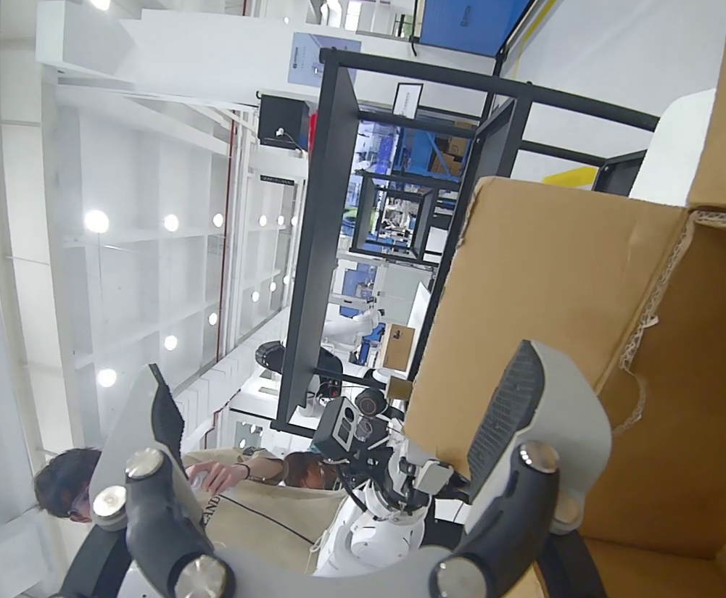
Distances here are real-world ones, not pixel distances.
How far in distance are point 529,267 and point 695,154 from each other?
12.73 inches

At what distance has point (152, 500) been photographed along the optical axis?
2.61 inches

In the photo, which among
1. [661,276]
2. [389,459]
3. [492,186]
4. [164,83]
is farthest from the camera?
[164,83]

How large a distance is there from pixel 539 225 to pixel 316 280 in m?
0.624

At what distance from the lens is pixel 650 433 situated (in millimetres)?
206

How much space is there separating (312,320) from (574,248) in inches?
27.53

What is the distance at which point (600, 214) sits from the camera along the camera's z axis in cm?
20.9

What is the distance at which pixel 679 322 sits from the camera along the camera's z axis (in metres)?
0.187

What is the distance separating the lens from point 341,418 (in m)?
0.390

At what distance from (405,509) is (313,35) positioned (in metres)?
3.710

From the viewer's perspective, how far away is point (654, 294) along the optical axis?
0.625 ft

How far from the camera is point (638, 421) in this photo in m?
0.206

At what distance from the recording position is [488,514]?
64 mm

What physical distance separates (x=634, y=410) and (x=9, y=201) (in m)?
5.403

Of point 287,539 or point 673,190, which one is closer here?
point 673,190

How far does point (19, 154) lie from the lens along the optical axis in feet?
11.535

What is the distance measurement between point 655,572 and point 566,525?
10.15 inches

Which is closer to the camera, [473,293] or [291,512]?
[473,293]

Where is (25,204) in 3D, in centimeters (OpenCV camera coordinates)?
(-368.9, -103.2, 361.1)

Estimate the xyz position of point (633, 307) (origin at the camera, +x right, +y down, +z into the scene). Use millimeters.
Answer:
(153, 6, 198)

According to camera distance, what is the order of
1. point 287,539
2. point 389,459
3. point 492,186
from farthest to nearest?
point 287,539, point 389,459, point 492,186

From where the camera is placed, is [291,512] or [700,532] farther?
[291,512]

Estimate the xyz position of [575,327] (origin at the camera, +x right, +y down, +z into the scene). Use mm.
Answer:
(132, 20, 220)
